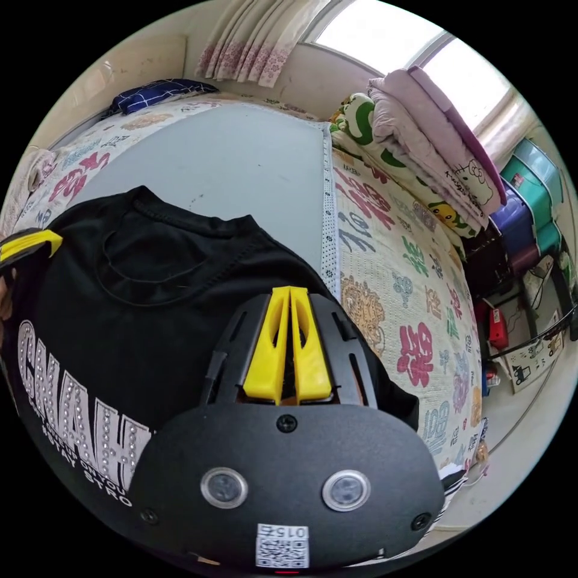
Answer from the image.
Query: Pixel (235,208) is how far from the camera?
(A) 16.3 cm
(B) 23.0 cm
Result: B
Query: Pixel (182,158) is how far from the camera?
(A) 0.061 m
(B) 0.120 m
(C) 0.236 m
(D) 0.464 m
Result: C
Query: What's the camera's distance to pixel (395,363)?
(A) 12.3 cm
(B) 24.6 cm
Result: B
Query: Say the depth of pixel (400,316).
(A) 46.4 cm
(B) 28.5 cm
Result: B
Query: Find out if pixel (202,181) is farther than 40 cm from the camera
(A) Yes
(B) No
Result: B
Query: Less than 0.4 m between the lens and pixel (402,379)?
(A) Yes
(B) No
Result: A
